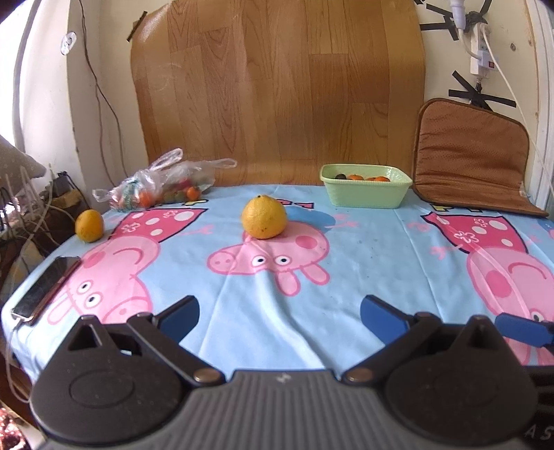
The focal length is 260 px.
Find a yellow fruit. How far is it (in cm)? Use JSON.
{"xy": [264, 216], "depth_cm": 34.6}
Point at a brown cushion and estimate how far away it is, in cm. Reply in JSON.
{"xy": [470, 155], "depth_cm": 49.4}
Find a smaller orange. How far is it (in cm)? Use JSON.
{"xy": [193, 192], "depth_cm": 53.8}
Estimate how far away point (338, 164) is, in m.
0.564
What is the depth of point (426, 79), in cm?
44.9
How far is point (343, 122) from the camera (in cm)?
54.4
